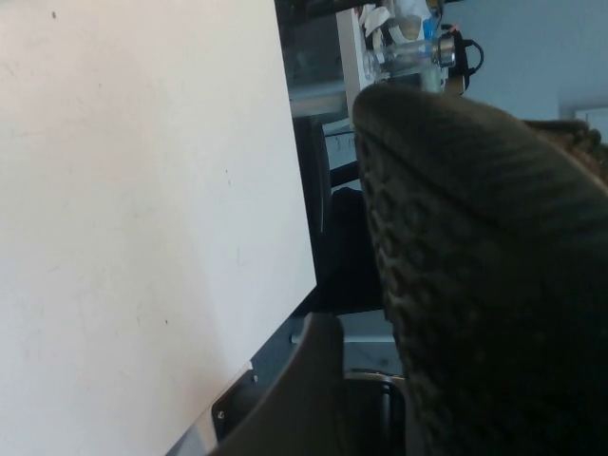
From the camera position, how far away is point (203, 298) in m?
0.513

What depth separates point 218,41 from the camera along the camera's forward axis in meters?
0.581

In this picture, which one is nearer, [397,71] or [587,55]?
[397,71]

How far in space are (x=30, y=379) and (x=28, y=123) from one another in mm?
148

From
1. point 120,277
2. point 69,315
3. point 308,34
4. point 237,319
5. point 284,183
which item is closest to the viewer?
point 69,315

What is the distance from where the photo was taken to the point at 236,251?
22.94 inches

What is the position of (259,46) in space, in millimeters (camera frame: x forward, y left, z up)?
(685, 49, 231)

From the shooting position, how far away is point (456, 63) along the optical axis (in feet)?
7.401

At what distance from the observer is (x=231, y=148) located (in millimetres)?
589

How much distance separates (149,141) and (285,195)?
0.949 ft

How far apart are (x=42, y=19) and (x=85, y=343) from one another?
0.666 ft

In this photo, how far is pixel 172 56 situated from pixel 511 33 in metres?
2.242

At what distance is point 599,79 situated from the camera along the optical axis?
232.0cm

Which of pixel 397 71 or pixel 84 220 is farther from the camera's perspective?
pixel 397 71

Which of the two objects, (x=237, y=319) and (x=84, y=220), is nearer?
(x=84, y=220)

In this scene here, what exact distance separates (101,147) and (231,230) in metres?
0.196

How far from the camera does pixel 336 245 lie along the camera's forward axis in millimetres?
1474

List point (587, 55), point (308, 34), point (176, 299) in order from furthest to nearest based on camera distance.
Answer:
point (587, 55) > point (308, 34) > point (176, 299)

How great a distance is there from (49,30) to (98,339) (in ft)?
0.650

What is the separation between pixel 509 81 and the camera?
2.433 m

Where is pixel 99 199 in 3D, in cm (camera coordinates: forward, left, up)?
(39.3, 13.7, 2.8)

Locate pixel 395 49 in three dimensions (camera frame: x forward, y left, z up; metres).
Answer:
(1.310, -0.214, 0.433)

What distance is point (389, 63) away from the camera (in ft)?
4.353
